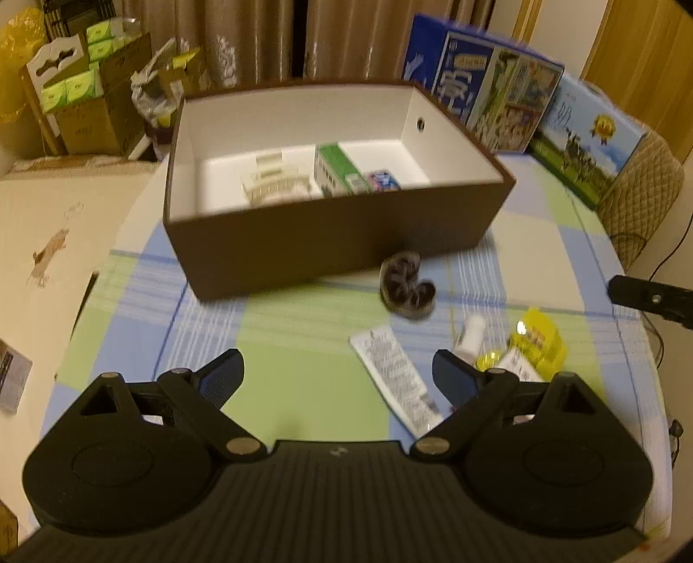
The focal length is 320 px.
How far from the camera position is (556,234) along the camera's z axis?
0.440 metres

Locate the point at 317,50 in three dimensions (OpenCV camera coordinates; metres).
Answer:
(-0.099, -1.012, 1.208)

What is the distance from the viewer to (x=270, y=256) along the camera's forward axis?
282 millimetres

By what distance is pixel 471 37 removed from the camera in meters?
0.333

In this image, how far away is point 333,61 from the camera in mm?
1266

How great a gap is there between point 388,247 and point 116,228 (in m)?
0.735

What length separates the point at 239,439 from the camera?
6.2cm

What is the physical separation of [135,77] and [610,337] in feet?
4.461

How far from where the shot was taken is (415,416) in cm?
24.7

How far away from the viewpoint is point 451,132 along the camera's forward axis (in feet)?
1.250

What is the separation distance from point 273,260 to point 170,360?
0.139 meters

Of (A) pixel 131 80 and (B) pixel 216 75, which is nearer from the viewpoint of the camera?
(A) pixel 131 80

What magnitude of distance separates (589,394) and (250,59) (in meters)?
1.706

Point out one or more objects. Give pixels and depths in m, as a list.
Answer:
- checked cloth [303, 346]: 0.299 m
- dark furry scrunchie [407, 286]: 0.314 m

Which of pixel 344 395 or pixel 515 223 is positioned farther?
pixel 515 223

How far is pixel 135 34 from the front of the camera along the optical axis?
809 mm

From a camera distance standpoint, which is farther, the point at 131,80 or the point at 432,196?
the point at 131,80

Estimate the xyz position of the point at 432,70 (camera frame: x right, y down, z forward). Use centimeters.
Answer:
(13.4, -29.2, 38.3)
